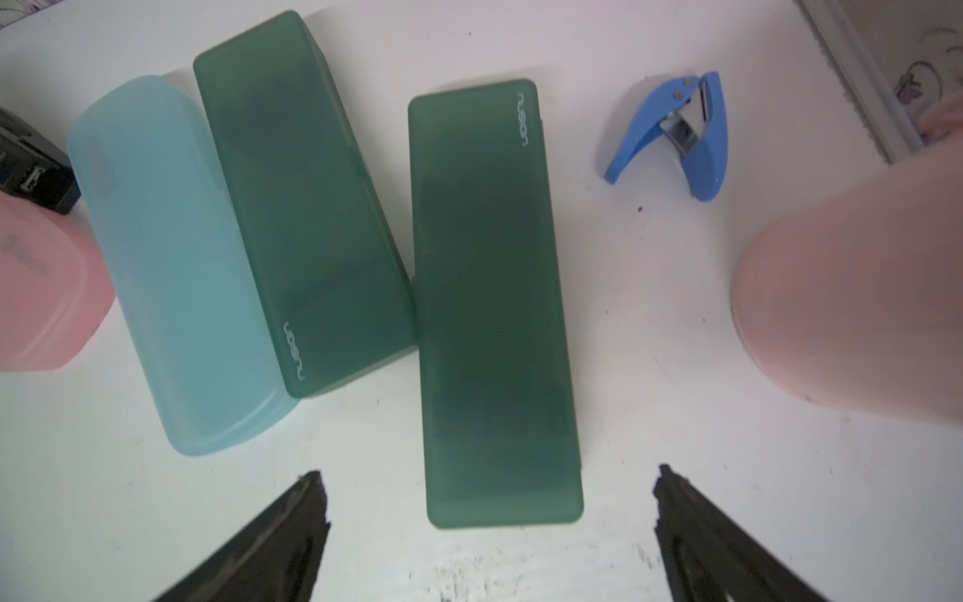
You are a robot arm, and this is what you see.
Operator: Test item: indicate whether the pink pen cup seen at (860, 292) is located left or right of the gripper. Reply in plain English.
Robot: Right, I think.
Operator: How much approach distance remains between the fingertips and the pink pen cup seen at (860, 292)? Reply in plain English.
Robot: That'd be 3.9 cm.
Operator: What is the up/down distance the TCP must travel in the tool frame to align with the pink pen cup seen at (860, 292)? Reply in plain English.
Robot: Offset is 4.0 cm up.
